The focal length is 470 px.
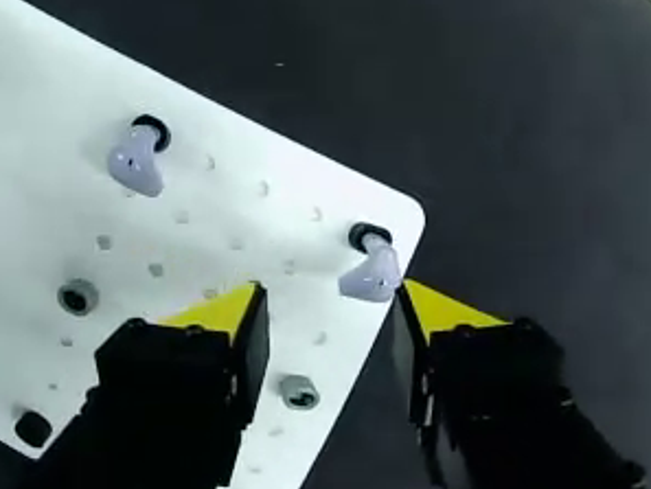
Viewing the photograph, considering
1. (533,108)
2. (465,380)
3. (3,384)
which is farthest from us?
(533,108)

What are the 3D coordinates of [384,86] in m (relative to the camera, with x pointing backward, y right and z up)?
(-0.163, 0.022, 0.058)

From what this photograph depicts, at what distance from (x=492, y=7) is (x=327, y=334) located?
0.150m

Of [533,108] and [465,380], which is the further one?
[533,108]

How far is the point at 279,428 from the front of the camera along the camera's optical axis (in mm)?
164

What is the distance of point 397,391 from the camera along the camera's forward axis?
0.176 meters

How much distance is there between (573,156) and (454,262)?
0.250 feet

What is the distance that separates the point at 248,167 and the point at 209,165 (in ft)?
0.044

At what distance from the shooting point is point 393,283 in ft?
0.433

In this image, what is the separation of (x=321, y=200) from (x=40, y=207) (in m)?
0.098

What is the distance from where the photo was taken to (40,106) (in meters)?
0.133

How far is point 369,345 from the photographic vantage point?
16.8cm

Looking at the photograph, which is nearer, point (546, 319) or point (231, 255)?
point (231, 255)

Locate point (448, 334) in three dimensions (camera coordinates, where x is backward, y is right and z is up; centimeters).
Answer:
(-10.5, 2.8, -2.2)

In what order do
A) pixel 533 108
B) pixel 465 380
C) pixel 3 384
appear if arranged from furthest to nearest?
1. pixel 533 108
2. pixel 3 384
3. pixel 465 380

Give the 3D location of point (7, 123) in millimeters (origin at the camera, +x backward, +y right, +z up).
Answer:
(-131, -111, 34)

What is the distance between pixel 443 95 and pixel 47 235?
0.155m

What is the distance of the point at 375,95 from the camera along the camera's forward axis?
0.533 feet

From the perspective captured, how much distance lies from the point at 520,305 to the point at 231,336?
13.3 centimetres

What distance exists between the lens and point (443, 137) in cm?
17.0

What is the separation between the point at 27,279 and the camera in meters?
0.138

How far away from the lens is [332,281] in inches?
6.40

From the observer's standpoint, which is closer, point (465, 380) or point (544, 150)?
point (465, 380)
